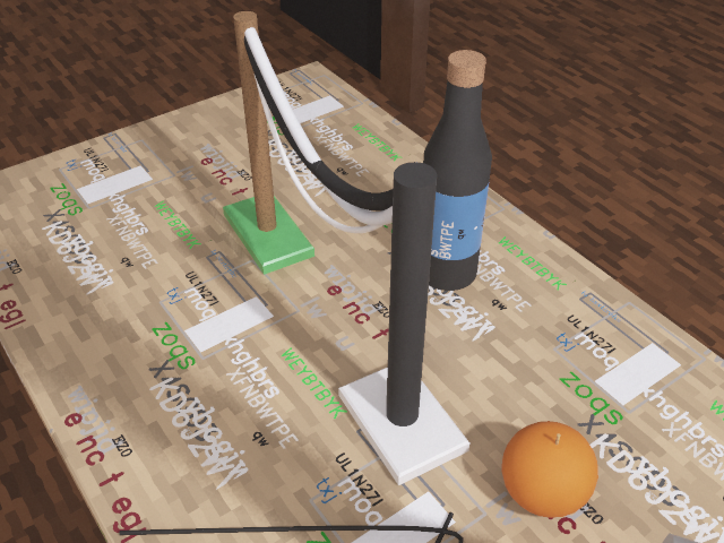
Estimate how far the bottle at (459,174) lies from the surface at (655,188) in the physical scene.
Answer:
about 1418mm
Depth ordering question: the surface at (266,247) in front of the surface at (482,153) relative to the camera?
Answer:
no
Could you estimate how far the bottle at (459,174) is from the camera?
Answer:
about 696mm
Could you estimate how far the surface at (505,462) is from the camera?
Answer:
about 602mm
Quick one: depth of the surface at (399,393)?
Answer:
about 627mm
